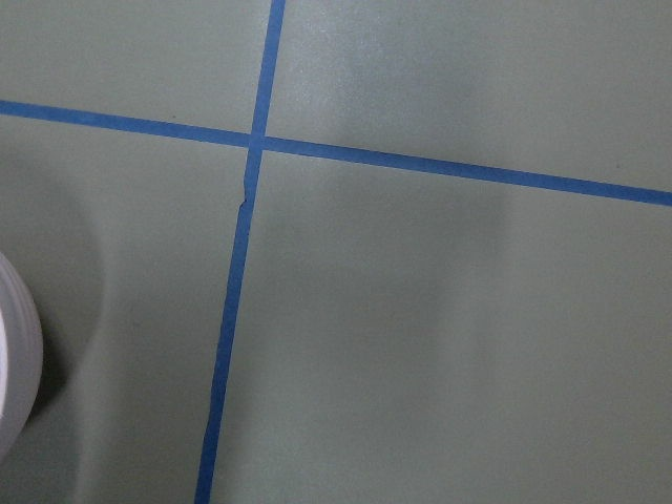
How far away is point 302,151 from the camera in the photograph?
0.345m

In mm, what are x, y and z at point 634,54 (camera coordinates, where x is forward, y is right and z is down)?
(358, 220, -146)

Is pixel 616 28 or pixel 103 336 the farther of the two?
pixel 616 28

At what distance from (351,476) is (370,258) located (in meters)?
0.148

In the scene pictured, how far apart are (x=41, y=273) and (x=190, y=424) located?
146mm

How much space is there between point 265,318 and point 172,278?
0.070 metres

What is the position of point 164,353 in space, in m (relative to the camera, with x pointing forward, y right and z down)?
(0.332, -0.118, 0.070)

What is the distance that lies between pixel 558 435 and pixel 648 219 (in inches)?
6.56

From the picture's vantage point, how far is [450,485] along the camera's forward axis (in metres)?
0.330

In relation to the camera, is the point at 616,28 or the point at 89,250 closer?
the point at 89,250

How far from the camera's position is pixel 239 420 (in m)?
0.330

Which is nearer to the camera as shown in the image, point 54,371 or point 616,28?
point 54,371

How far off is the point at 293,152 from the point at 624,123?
242 millimetres

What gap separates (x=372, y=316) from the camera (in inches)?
13.30

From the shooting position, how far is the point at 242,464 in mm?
327

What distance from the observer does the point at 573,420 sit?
336 mm

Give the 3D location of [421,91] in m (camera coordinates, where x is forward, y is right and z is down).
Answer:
(0.351, 0.061, -0.115)

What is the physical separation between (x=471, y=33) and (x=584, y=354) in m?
0.245

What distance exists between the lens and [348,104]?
34.9cm

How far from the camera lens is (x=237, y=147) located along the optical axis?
344 millimetres

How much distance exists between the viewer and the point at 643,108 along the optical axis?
355 mm
